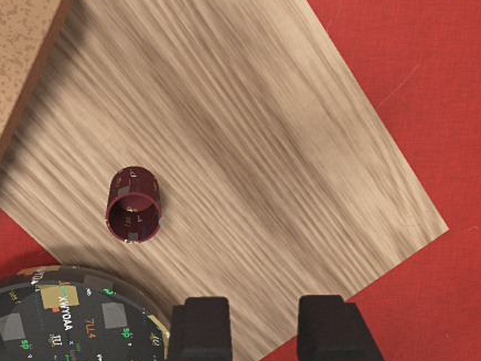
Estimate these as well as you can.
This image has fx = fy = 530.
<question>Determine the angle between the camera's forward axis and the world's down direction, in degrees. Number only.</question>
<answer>22</answer>
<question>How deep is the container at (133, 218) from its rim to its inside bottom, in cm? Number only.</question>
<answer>4.7</answer>
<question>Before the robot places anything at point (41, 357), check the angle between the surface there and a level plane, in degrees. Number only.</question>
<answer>0</answer>
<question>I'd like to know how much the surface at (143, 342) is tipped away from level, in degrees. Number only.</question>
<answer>37</answer>
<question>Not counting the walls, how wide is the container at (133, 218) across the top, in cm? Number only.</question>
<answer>3.2</answer>
